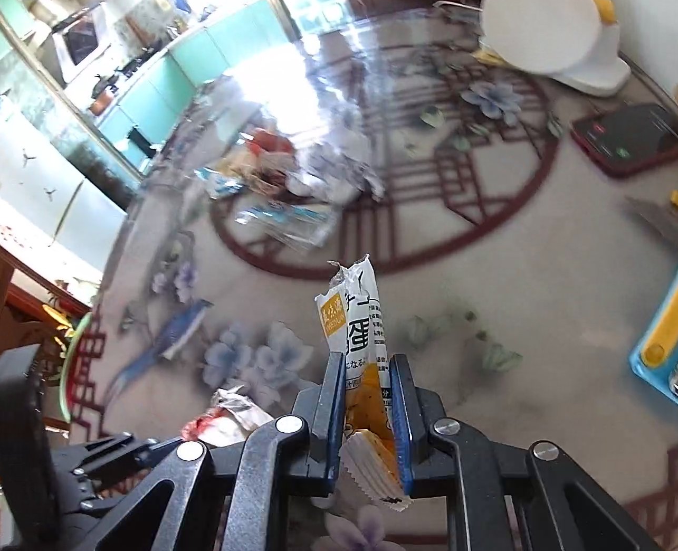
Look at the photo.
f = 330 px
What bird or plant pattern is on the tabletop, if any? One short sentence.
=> The tabletop is printed with a blue bird and bluish-purple flowers.
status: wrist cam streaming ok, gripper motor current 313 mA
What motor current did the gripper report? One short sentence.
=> The gripper motor current is 313 mA.
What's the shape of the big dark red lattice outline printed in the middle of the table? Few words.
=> round, like a circle or oval
Compute the norm of the vector from point (247,52) to the kitchen at (141,54). Use cm.
=> Estimated: 103.7 centimetres.
please estimate depth for point (265,303)
Use cm.
=> Somewhere near 28.8 centimetres.
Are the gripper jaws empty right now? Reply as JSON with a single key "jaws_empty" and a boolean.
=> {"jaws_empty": false}
Of point (177,344) and the kitchen at (141,54), which one is farther from the camera?
=> The farther one is the kitchen at (141,54).
What depth would a depth sensor at the camera report for point (207,291)? Use cm.
=> About 32.5 centimetres from the camera.
